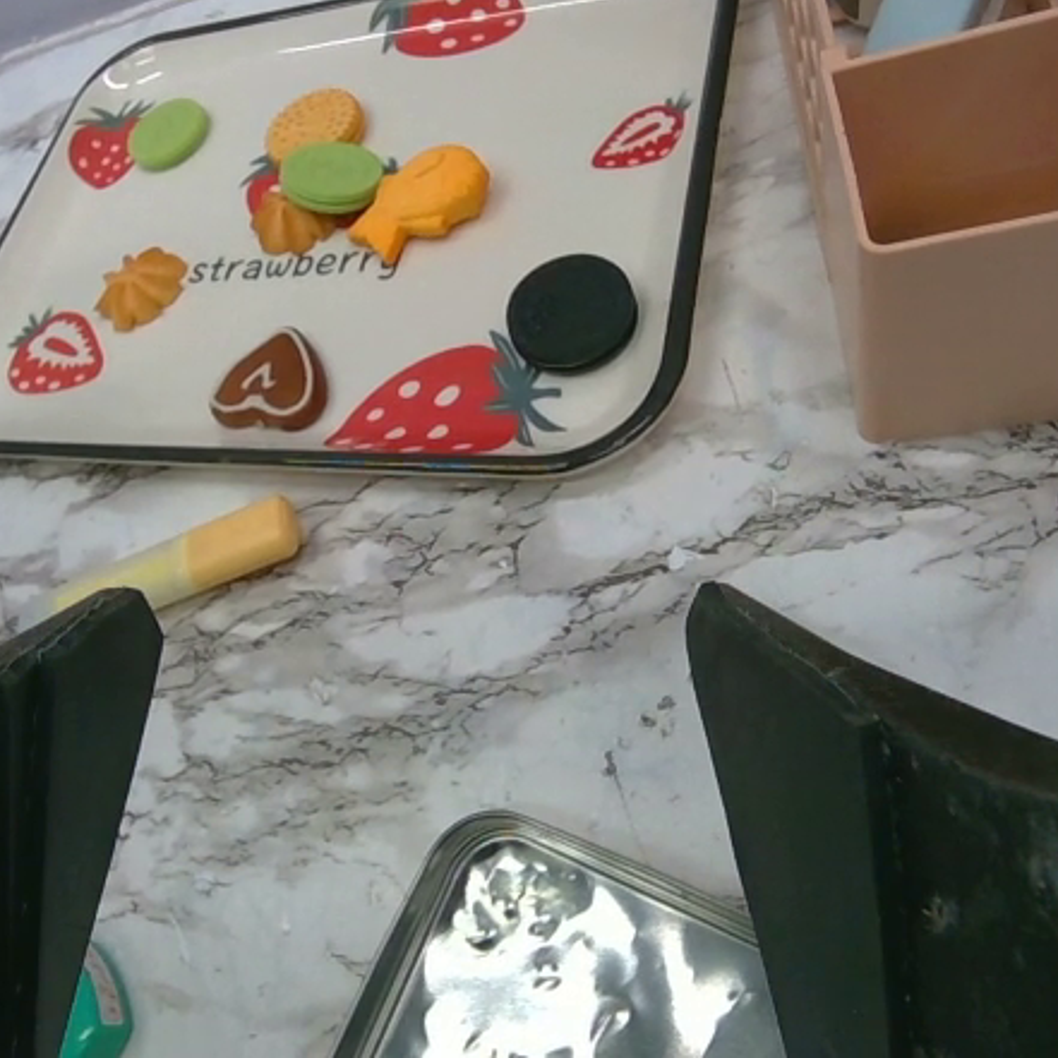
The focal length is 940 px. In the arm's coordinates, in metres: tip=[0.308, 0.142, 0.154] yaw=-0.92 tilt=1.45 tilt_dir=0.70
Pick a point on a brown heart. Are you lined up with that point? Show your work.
Brown heart: pixel (274, 387)
Where the gripper would land if it went straight down: (611, 812)
Gap right in the picture ≈ -0.110 m
Gap up in the picture ≈ 0.166 m
Picture right, in the arm's axes = (cos(yaw), sin(yaw)) = (cos(-0.92), sin(-0.92)) = (0.606, -0.796)
Picture up, in the arm's axes = (-sin(yaw), cos(yaw)) = (0.796, 0.606)
Move = gap right * picture right + gap up * picture up = -0.110 * (0.606, -0.796) + 0.166 * (0.796, 0.606) = (0.065, 0.188) m
New position = tip + move = (0.308, 0.142) + (0.065, 0.188) = (0.373, 0.330) m
Distance to move = sqrt(0.065^2 + 0.188^2) = 0.199 m
Lined up (within 0.02 m)? 0.199 >= 0.02, so no
